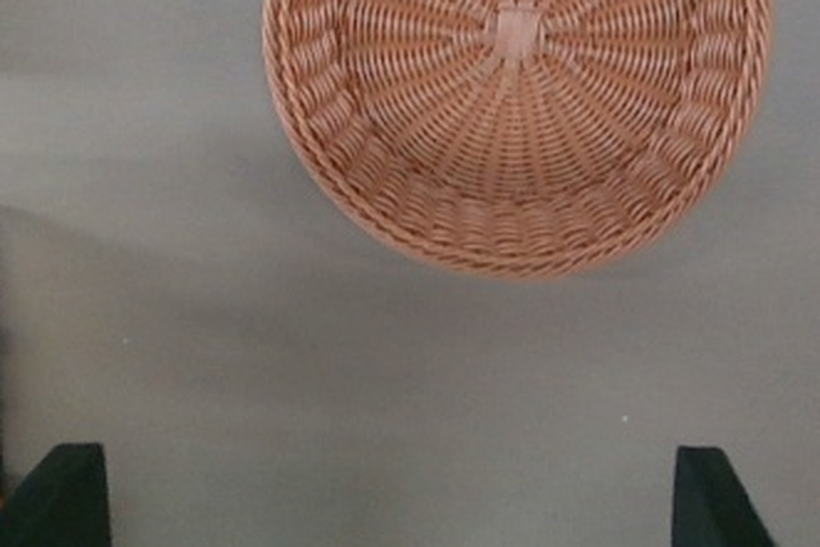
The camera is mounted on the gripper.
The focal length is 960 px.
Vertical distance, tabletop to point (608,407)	0 centimeters
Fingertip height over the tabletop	47 centimeters
